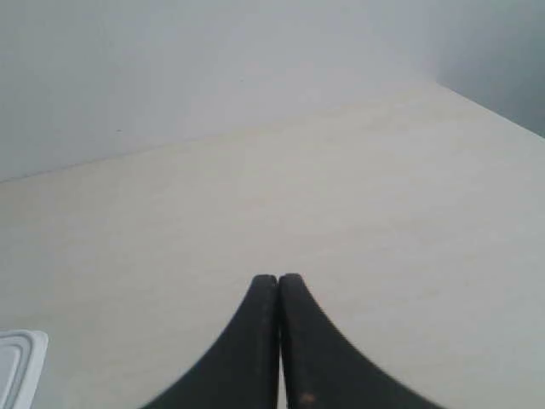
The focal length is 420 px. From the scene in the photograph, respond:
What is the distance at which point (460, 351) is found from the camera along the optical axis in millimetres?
302

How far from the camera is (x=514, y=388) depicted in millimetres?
273

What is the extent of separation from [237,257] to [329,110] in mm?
383

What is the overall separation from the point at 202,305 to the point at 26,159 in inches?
18.42

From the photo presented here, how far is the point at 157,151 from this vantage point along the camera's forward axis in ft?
2.251

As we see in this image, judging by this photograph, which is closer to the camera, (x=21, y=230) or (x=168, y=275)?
(x=168, y=275)

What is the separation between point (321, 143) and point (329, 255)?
24.8 centimetres

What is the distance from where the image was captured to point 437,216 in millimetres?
432

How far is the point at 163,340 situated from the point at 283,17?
0.478 meters

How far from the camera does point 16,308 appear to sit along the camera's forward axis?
0.411m

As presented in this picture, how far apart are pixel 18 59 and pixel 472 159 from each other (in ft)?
2.035

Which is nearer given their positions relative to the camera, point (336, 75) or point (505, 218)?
point (505, 218)

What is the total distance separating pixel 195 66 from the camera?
641 mm

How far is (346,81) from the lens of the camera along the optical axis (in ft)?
2.299

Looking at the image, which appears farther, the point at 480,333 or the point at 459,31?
the point at 459,31

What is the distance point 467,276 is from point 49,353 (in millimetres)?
359

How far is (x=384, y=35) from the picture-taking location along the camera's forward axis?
669mm

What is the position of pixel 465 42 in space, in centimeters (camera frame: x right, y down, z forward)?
(32.1, -24.2, 70.1)

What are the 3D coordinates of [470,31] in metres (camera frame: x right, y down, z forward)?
(0.325, -0.256, 0.691)

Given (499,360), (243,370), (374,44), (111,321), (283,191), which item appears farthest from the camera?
(374,44)

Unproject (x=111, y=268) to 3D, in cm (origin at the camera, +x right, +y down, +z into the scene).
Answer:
(-16.8, 8.4, 44.3)

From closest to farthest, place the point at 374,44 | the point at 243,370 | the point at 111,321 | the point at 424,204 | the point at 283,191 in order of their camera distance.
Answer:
1. the point at 243,370
2. the point at 111,321
3. the point at 424,204
4. the point at 283,191
5. the point at 374,44

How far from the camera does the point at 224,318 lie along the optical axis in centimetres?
36.1
